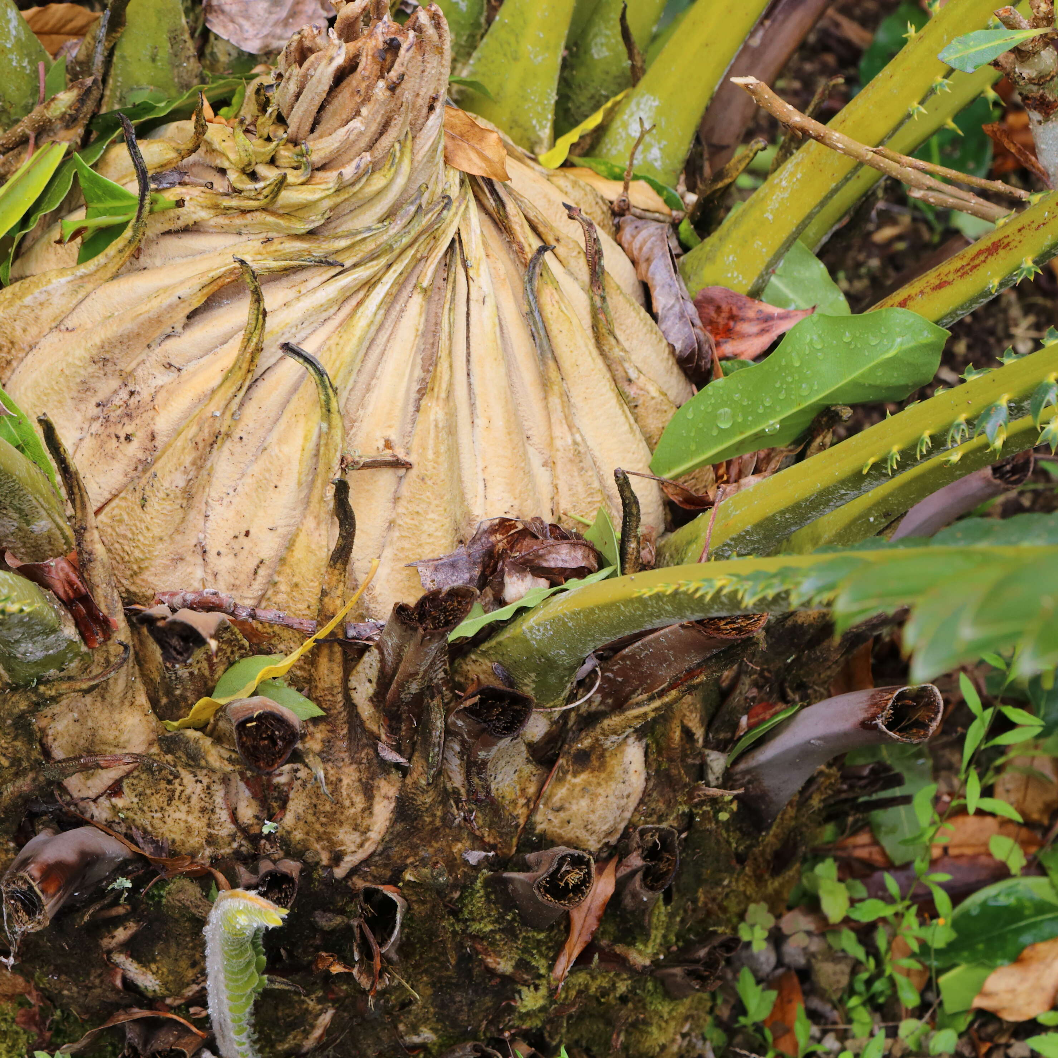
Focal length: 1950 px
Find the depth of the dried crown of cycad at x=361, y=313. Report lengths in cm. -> about 99.4 cm
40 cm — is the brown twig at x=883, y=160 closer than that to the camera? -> no
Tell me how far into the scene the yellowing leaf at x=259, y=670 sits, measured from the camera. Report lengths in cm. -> about 94.9 cm
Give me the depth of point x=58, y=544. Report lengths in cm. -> about 94.8 cm
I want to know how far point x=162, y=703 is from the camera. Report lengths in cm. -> about 97.4 cm
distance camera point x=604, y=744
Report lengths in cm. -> about 99.3 cm
